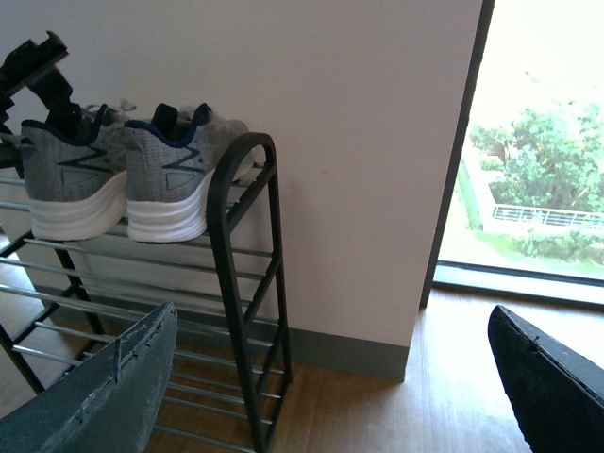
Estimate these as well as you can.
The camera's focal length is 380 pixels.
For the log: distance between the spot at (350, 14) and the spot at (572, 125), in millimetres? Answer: approx 752 mm
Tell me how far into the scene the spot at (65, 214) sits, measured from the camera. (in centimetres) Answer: 36.6 cm, roughly.
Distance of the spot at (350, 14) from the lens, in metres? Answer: The camera is 0.456 m from the spot at (350, 14).
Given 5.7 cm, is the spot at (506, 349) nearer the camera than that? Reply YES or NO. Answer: NO.
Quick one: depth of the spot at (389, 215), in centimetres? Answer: Depth: 59.8 cm.
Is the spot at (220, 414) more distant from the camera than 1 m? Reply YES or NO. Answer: NO.
